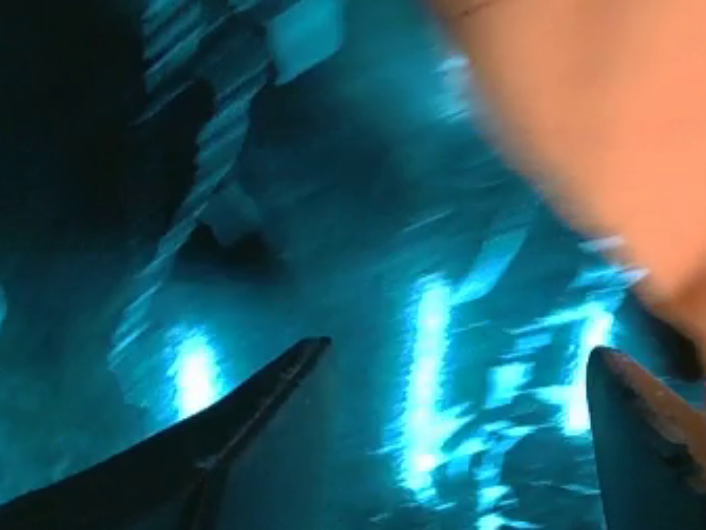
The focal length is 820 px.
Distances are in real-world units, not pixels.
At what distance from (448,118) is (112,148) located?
2.30 inches

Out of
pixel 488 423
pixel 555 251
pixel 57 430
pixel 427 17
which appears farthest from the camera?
pixel 488 423

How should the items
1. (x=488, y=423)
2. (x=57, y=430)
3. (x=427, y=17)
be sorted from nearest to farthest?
(x=427, y=17) → (x=57, y=430) → (x=488, y=423)

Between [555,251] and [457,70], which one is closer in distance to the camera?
[457,70]

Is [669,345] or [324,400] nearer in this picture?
[324,400]

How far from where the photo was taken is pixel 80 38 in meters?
0.120

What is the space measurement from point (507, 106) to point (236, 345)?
0.070 m

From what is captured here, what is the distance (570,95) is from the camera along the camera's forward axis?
156mm

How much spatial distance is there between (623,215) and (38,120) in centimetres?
12.1

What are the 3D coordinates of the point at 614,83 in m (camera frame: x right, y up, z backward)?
(0.052, 0.036, -0.157)

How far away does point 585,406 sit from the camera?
22.3 centimetres

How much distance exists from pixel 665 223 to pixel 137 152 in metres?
0.121

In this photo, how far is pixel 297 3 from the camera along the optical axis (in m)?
0.129

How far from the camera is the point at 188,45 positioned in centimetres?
12.6

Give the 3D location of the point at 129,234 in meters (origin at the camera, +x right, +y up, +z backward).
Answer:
(-0.036, 0.005, -0.141)

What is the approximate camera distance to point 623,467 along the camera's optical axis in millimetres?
116

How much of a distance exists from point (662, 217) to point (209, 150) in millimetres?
108

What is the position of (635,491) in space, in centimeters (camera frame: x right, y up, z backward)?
(3.8, -3.1, -10.8)

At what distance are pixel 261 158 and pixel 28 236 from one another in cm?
3.8

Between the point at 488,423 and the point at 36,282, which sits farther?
the point at 488,423

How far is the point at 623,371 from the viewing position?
4.89 inches

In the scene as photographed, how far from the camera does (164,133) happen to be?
0.436 feet

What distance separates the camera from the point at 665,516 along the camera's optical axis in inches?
3.62
